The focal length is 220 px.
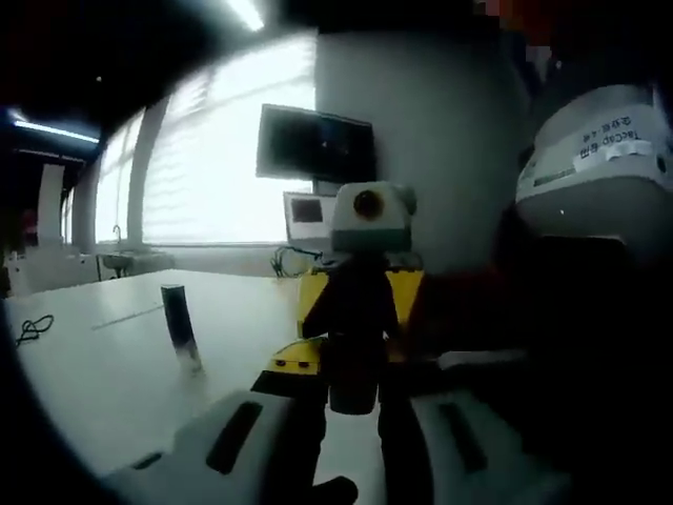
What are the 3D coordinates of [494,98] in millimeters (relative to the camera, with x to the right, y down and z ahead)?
(938, -901, 925)

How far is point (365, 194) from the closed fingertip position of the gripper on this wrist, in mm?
124

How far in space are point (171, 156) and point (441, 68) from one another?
2.200m

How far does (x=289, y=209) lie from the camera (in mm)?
962

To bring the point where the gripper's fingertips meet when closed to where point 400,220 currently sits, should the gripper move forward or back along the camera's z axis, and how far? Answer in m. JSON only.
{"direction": "forward", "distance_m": 0.069}

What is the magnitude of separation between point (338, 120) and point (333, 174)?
0.933ft

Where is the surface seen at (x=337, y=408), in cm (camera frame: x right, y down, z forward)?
(-0.4, 9.1, 9.7)

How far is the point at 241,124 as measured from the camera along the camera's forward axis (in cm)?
130.2

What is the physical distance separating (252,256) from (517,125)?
1.872 meters

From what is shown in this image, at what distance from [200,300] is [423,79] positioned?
155.8 cm

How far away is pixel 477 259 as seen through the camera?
3.364 feet

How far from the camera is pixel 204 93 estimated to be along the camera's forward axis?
1.351m

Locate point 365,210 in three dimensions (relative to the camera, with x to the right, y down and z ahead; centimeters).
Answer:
(1.9, -2.9, 20.2)

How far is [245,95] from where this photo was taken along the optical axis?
4.246 ft

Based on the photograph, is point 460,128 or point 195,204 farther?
point 195,204

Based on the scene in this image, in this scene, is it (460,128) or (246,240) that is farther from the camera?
(246,240)

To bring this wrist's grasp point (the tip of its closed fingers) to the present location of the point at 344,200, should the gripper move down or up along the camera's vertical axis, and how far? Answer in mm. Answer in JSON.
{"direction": "up", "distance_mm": 90}

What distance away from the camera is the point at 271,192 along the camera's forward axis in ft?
4.200

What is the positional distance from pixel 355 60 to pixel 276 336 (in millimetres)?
1582

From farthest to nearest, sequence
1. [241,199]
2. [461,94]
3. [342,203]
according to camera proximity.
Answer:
[241,199], [461,94], [342,203]

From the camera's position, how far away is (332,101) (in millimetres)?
1164

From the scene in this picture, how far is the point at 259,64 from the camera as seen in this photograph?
4.172 feet

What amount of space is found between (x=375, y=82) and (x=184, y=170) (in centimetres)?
156.2

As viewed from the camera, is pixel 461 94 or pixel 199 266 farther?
pixel 199 266

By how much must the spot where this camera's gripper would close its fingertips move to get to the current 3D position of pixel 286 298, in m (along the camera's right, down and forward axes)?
(-0.168, 0.112, 0.502)

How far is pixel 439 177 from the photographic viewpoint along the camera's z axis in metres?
1.051

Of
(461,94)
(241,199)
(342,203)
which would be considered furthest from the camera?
(241,199)
